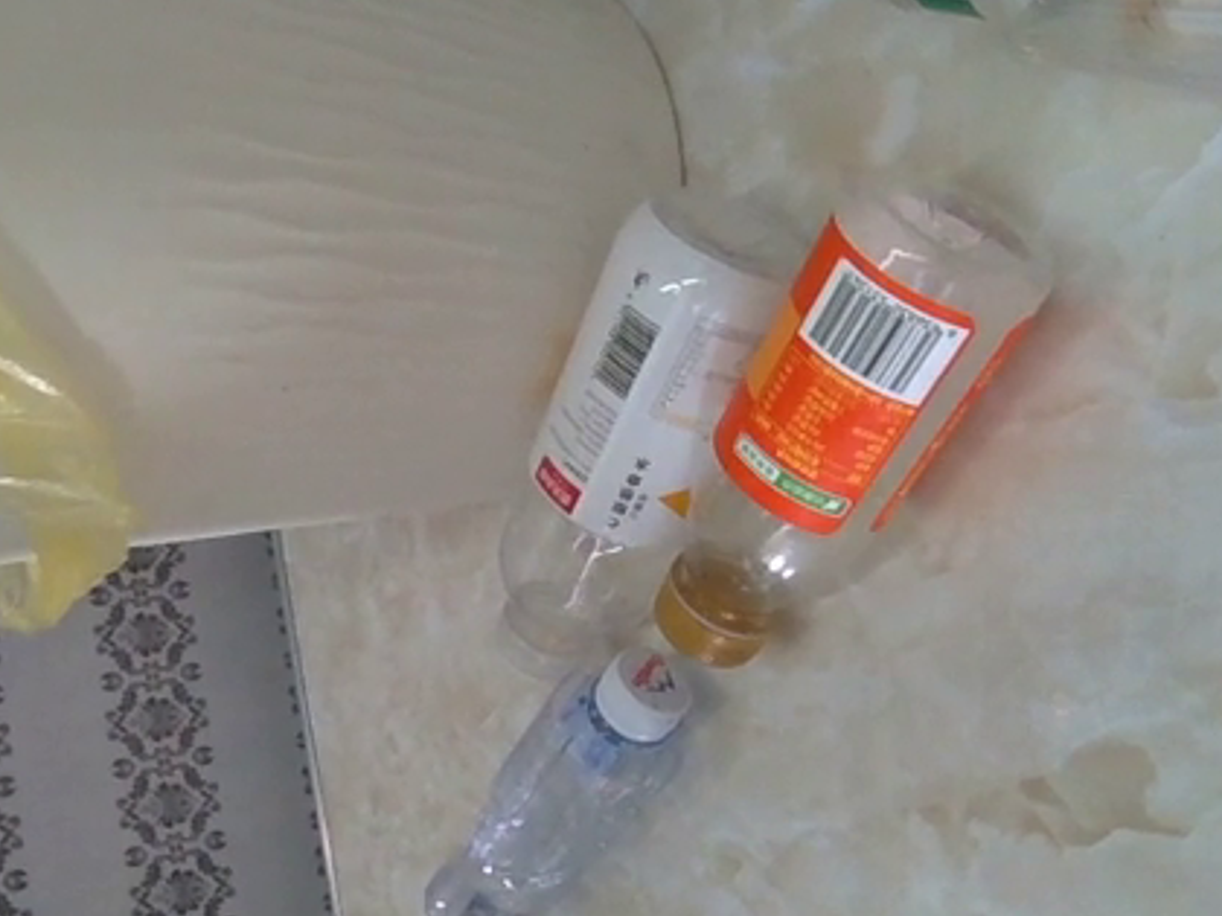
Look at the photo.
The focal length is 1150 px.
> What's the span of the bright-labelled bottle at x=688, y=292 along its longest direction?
18.7 cm
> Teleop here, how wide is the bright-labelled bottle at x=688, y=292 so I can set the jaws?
5.4 cm
